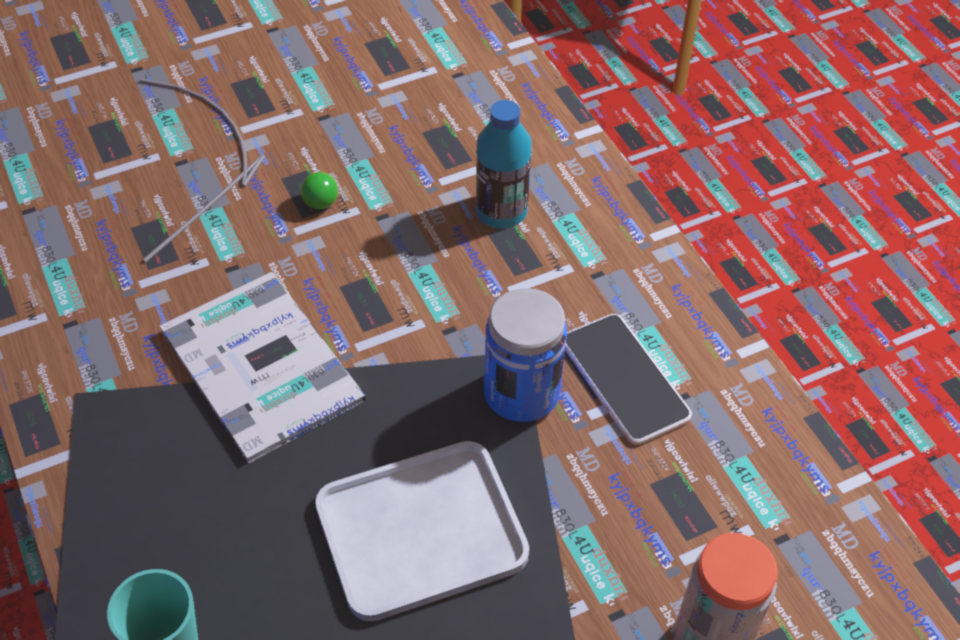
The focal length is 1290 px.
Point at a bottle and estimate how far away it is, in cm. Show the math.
Position in the image: (503, 167)
Endpoints: (476, 162), (530, 165)
Span in pixels = sqrt((530 - 476)^2 + (165 - 162)^2) = 54 px
Actual span: about 5.5 cm
Depth = focal length * actual span / span in pixels = 1290 * 5.5 / 54 = 131.4 cm
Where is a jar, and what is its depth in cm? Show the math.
Position in the image: (728, 590)
Endpoints: (689, 580), (769, 605)
Span in pixels = sqrt((769 - 689)^2 + (605 - 580)^2) = 84 px
Actual span: about 6.3 cm
Depth = focal length * actual span / span in pixels = 1290 * 6.3 / 84 = 96.8 cm
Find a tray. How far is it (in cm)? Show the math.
Position in the image: (420, 530)
Endpoints: (333, 558), (508, 500)
Span in pixels = sqrt((508 - 333)^2 + (558 - 500)^2) = 184 px
Actual span: about 16.5 cm
Depth = focal length * actual span / span in pixels = 1290 * 16.5 / 184 = 115.7 cm
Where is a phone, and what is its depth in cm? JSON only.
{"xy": [626, 379], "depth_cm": 125.1}
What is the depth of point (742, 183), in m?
2.705
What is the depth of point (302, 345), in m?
1.266
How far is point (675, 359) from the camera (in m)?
1.276
